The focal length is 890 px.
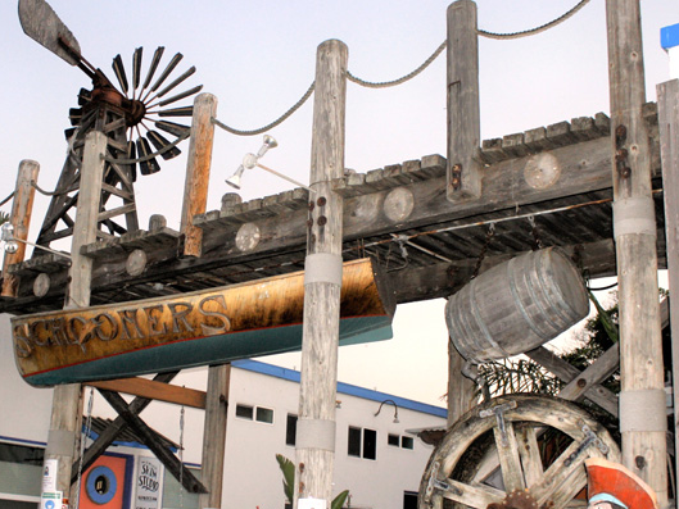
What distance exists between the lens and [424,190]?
780 cm

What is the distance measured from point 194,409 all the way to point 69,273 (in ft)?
20.7

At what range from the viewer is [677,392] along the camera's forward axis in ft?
20.7

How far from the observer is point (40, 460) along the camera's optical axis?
42.5ft

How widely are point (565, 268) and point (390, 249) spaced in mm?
2233

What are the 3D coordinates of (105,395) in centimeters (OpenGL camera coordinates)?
(-305, -184, -1143)

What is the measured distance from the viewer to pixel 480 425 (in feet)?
28.7

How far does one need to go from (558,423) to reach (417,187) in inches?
97.0

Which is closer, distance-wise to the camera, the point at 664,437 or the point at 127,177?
the point at 664,437

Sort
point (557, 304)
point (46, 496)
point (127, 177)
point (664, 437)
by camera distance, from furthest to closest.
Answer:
point (127, 177)
point (46, 496)
point (557, 304)
point (664, 437)

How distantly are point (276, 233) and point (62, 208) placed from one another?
16.1ft

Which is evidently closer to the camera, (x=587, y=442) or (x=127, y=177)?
(x=587, y=442)

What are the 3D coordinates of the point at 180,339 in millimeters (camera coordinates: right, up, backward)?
(-1623, -863, -8989)

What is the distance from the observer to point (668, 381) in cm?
847

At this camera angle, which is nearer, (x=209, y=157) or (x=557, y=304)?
(x=557, y=304)

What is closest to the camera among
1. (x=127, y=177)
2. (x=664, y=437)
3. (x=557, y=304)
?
(x=664, y=437)

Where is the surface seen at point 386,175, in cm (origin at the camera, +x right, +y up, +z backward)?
(41, 69, -787)

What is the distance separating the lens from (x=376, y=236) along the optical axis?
8239 mm

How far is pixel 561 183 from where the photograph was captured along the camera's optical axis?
7.13 m

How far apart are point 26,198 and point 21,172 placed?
0.36 m

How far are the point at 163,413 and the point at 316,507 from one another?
28.4 ft

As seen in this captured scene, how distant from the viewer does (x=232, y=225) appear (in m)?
9.03

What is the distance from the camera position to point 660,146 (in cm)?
680
